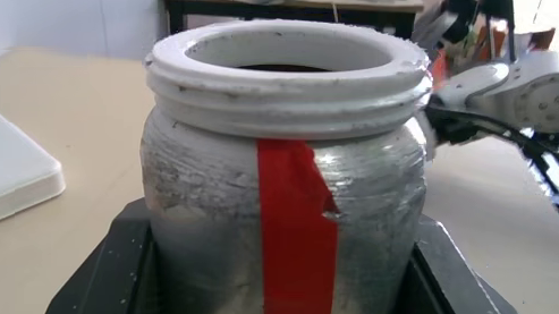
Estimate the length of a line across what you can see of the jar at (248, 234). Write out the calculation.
True size ≈ 3.9 cm
Edge pixels: (153, 234), (414, 234)
Size in pixels = 414 - 153 = 261 px
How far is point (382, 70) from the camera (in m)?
0.06
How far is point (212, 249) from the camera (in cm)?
6.3
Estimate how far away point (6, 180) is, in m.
0.37
